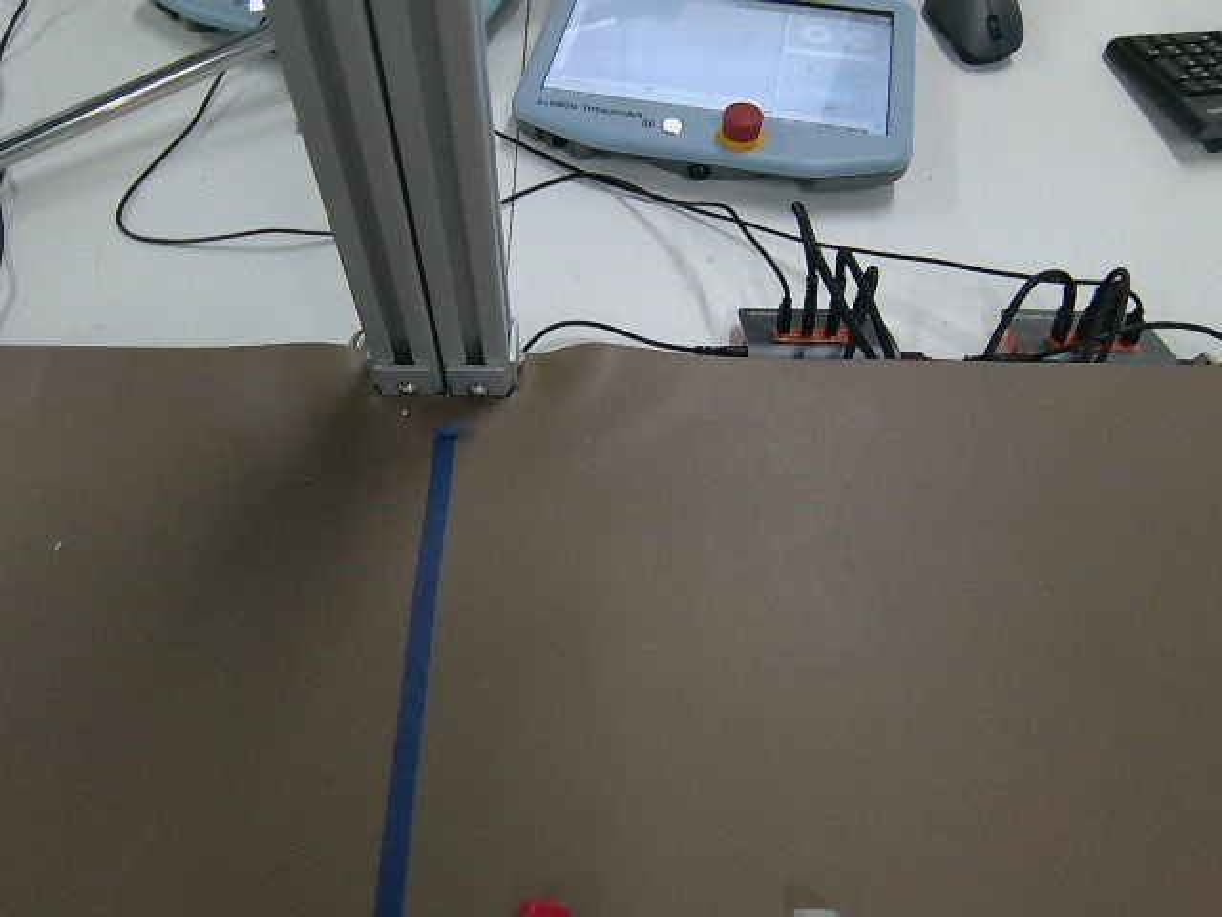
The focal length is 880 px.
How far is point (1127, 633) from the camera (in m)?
0.371
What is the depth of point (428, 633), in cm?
36.1
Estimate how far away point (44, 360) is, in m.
0.429
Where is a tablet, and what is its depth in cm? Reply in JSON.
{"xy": [707, 86], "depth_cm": 68.3}
